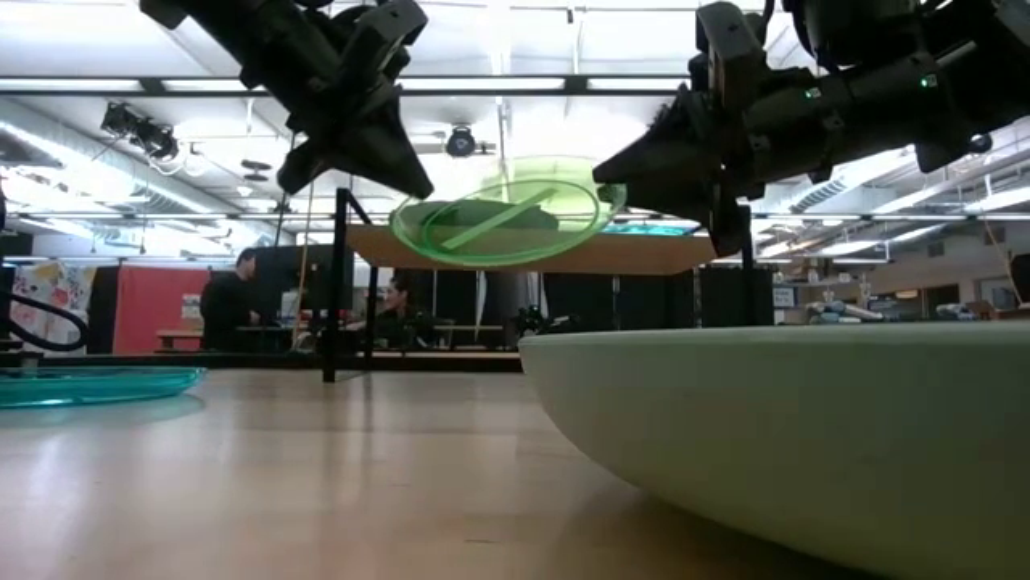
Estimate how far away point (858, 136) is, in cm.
31.3
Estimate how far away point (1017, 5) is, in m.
0.339
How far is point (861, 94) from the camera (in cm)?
30.6
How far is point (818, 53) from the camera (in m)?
0.344
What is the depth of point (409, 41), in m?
0.352
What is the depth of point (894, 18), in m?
0.305
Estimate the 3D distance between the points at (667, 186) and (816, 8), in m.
0.138
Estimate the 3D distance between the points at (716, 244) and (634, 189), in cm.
7.6
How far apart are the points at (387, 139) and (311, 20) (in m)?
0.092
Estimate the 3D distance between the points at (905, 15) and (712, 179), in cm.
13.6
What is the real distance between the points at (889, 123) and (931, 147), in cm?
4.1
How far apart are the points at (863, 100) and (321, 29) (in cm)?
34.8
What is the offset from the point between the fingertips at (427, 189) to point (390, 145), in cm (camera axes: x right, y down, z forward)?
-2.2, -2.6, -2.5
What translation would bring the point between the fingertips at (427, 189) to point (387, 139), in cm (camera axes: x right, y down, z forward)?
-2.5, -3.1, -2.4
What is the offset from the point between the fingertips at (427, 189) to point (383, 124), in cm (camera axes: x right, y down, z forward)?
-2.8, -4.2, -2.1
